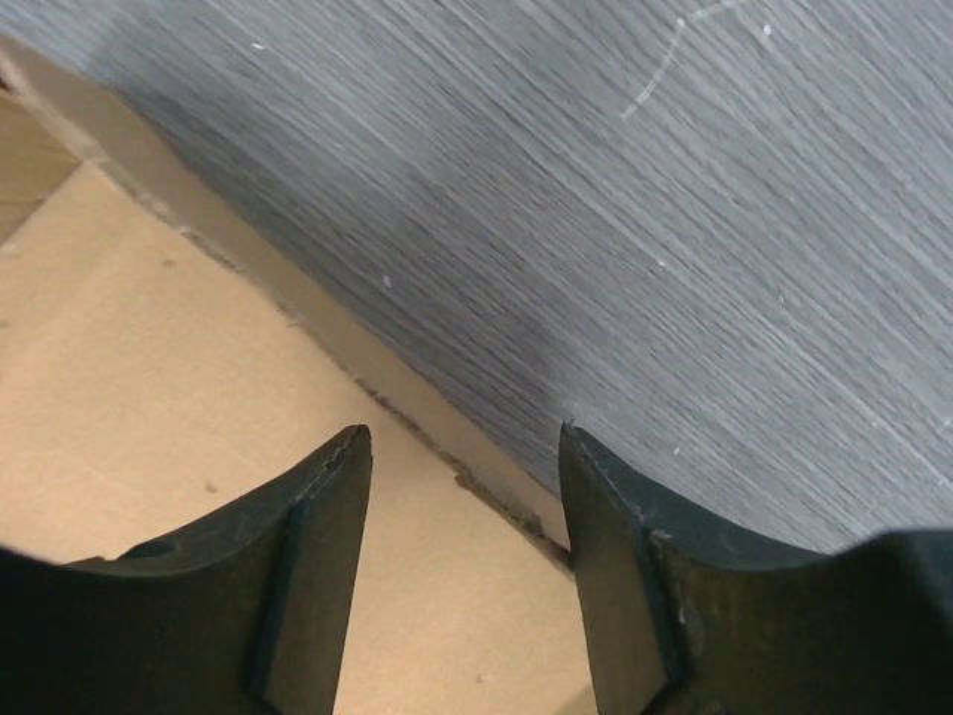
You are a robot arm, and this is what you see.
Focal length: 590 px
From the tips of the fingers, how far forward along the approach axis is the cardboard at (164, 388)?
2.2 cm
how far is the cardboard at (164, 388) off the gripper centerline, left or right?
left: 8.7 cm
